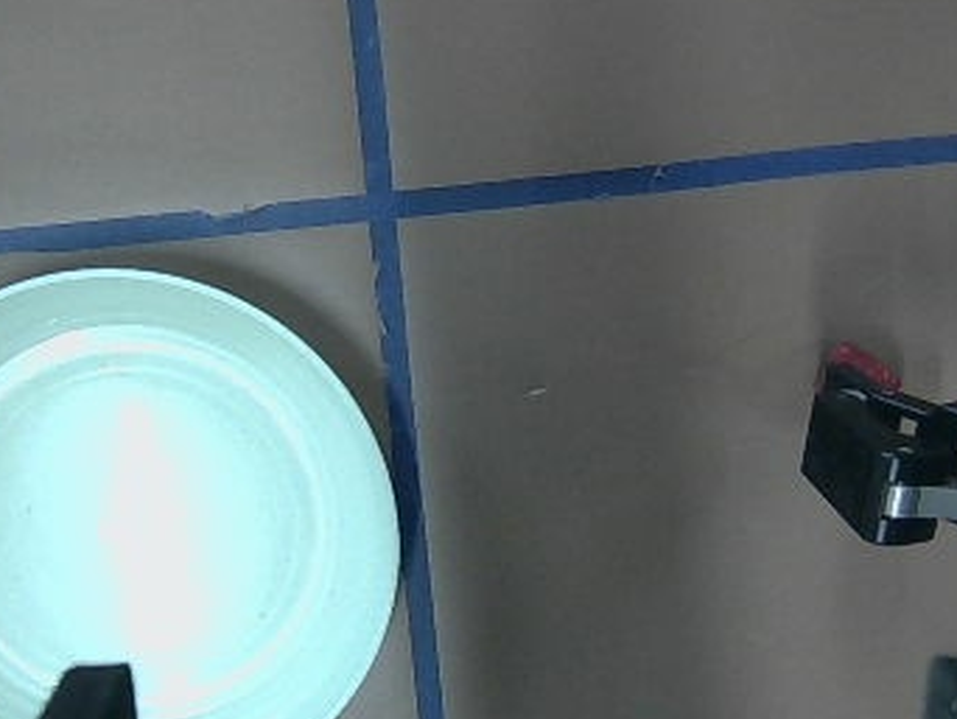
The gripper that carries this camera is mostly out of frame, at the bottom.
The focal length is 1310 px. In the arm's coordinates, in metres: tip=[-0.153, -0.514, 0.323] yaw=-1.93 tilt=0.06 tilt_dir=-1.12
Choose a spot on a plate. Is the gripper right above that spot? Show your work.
Plate: pixel (110, 468)
Going straight down, the gripper lands at: (447, 345)
Offset right in the picture: about -0.123 m
Offset up in the picture: about -0.043 m
Picture right, in the arm's axes = (cos(yaw), sin(yaw)) = (cos(-1.93), sin(-1.93)) = (-0.352, -0.936)
Picture up, in the arm's axes = (-sin(yaw), cos(yaw)) = (0.936, -0.352)
Move = offset right * picture right + offset up * picture up = -0.123 * (-0.352, -0.936) + (-0.043) * (0.936, -0.352) = (0.003, 0.130) m
New position = tip + move = (-0.153, -0.514) + (0.003, 0.130) = (-0.150, -0.384) m
Length of the move = sqrt(0.003^2 + 0.130^2) = 0.130 m
Lined up (within 0.02 m)? 0.130 >= 0.02, so no
